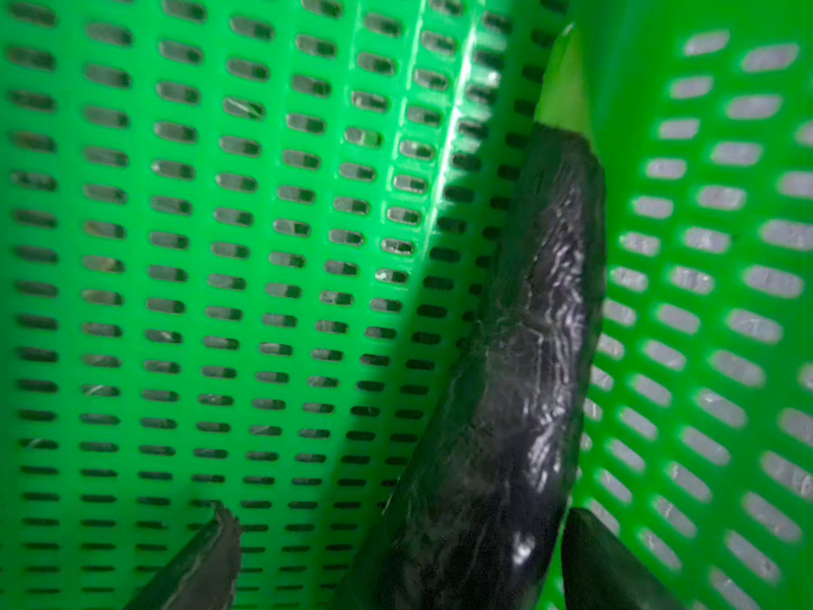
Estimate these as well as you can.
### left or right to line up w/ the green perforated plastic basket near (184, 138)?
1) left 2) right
1) left

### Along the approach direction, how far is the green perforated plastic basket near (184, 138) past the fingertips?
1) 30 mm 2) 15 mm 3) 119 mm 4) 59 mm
1) 30 mm

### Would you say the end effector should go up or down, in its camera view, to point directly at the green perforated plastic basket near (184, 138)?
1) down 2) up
2) up

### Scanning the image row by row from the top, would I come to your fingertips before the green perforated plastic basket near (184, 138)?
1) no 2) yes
1) no

